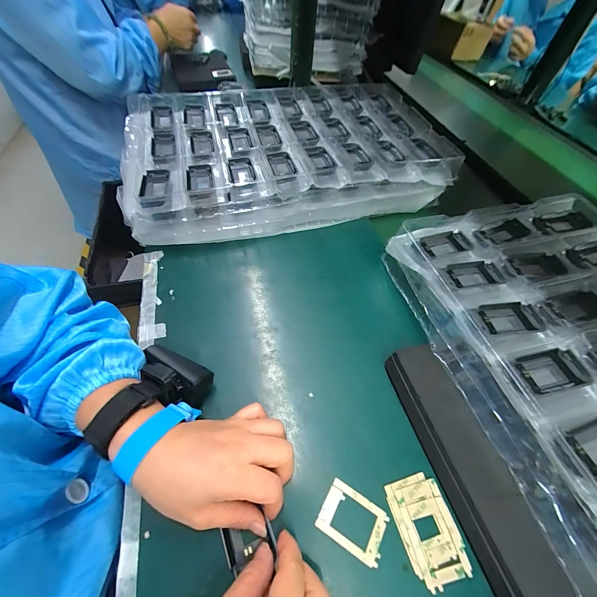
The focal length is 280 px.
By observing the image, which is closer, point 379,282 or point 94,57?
point 379,282

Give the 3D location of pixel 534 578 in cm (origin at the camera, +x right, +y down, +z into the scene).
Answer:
(16.8, 20.0, 19.8)

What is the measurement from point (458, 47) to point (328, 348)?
0.982 meters

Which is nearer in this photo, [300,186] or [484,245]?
[484,245]

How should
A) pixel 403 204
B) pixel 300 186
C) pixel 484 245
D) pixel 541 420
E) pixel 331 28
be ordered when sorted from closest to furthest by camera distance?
pixel 541 420 → pixel 484 245 → pixel 300 186 → pixel 403 204 → pixel 331 28

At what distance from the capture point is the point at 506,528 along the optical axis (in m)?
0.215

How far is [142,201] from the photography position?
0.337 meters

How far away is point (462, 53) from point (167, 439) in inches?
44.96

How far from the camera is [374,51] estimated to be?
59.7cm

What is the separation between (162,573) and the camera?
218 millimetres

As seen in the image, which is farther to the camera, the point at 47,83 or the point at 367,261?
the point at 47,83

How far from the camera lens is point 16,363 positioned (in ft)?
0.705

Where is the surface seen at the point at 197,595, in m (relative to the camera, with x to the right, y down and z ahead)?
(-0.077, 0.227, 0.212)

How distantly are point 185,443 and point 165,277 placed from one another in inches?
9.06

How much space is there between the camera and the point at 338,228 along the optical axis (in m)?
0.443

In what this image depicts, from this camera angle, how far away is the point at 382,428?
0.280 m

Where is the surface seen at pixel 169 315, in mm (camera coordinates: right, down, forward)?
(-160, 21, 344)

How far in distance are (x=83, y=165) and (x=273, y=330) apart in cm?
70.0

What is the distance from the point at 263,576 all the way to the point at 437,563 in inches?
5.55

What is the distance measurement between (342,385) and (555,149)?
89.9 cm

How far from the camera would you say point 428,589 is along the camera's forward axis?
21.5 cm

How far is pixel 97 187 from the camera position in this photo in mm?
732

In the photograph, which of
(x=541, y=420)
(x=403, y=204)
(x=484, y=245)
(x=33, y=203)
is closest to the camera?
(x=541, y=420)
